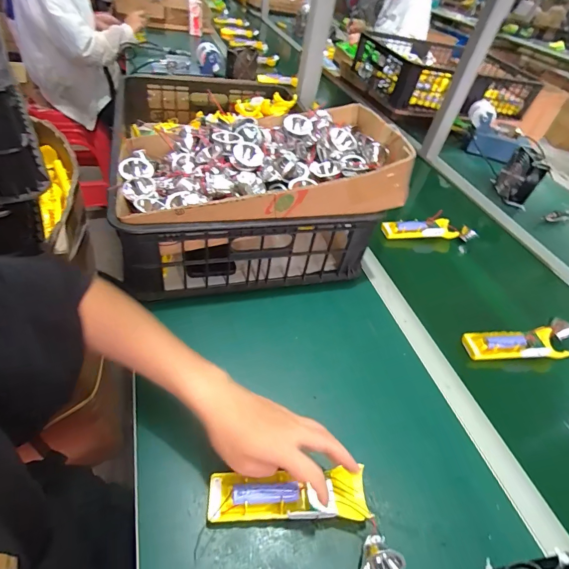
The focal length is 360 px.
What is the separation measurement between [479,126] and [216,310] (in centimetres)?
105.4

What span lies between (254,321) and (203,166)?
0.243m

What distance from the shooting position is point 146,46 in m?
1.314

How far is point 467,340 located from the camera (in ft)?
1.847

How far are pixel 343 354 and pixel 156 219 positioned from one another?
0.324 meters

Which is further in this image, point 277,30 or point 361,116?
point 277,30

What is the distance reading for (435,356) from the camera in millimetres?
544

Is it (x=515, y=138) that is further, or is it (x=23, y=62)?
(x=23, y=62)

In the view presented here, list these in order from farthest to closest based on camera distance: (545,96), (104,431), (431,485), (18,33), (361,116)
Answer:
(545,96) > (18,33) > (104,431) > (361,116) > (431,485)

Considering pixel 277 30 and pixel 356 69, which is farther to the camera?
pixel 277 30

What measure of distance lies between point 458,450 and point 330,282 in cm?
30.4

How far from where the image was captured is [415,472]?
16.53 inches

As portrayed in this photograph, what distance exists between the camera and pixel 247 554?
13.42 inches

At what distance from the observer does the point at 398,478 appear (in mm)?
414

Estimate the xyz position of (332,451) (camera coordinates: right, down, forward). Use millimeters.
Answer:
(47, 163, 347)

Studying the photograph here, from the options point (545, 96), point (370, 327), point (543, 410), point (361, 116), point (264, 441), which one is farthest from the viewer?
point (545, 96)

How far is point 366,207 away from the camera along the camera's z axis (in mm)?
535

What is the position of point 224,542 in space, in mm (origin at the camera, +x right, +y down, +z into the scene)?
(-58, 250, 345)

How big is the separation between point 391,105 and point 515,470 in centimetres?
107.4

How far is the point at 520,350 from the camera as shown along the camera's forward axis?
1.816 feet

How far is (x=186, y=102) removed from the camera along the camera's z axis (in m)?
0.867

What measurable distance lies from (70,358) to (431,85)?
1232mm

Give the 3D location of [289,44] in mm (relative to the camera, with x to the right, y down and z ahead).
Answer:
(32, -1446, 2142)
